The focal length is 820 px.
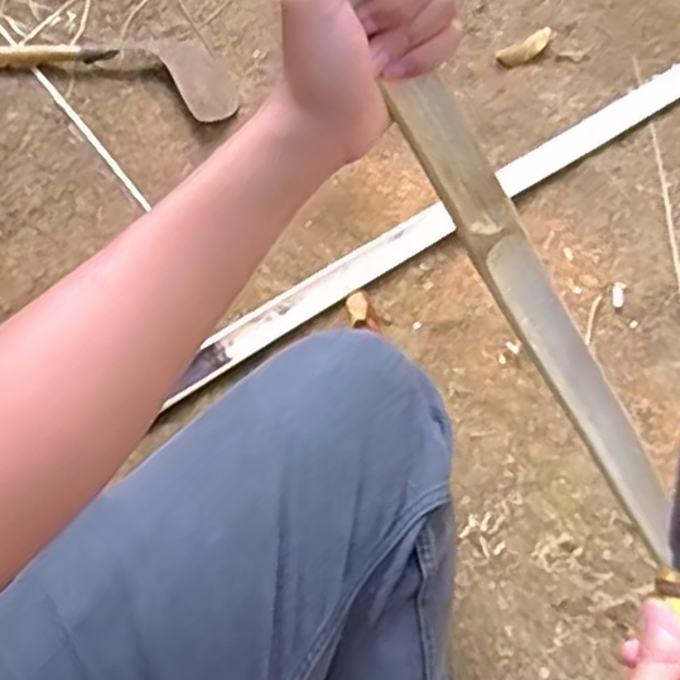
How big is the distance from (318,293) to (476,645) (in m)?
0.37

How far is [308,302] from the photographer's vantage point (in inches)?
35.33

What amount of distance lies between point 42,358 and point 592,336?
698 millimetres

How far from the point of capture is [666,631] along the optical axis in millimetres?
475

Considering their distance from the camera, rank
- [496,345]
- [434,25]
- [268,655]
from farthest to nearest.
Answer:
[496,345] → [268,655] → [434,25]

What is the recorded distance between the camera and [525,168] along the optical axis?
101.4 cm

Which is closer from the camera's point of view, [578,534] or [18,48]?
[578,534]

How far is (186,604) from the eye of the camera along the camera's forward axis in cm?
51.4

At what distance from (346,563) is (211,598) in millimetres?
91

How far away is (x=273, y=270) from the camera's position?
0.93 metres

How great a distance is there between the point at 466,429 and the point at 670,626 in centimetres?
38.5

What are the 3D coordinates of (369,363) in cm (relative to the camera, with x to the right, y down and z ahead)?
(1.8, 1.4, 60.1)

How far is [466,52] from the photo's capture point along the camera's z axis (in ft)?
3.70

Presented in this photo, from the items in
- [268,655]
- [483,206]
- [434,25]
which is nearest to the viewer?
[434,25]

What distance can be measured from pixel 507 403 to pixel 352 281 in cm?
20.3

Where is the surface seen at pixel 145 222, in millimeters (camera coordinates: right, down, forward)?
(-92, -56, 374)

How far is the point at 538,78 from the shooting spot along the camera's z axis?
1.11 m

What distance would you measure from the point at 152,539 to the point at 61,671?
0.291 ft

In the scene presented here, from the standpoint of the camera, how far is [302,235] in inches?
37.39

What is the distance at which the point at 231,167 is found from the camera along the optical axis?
0.37m

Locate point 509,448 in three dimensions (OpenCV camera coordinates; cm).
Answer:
(15.9, 10.0, 84.6)
